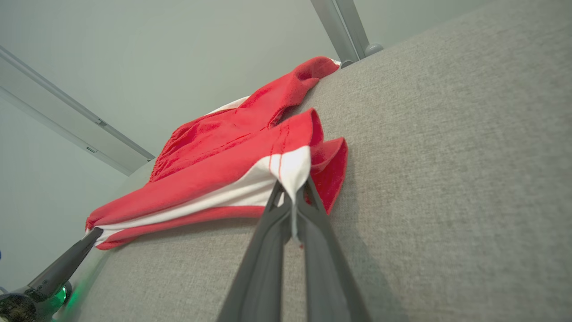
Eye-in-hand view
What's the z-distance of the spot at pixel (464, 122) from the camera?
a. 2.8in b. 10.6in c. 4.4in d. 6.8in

c. 4.4in

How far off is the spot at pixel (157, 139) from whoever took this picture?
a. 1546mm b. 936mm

b. 936mm

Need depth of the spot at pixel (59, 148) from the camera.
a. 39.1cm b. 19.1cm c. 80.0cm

c. 80.0cm

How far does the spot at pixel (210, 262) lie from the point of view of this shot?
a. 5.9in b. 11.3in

a. 5.9in

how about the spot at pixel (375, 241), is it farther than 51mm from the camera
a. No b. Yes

b. Yes

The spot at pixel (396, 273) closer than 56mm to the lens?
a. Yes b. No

b. No

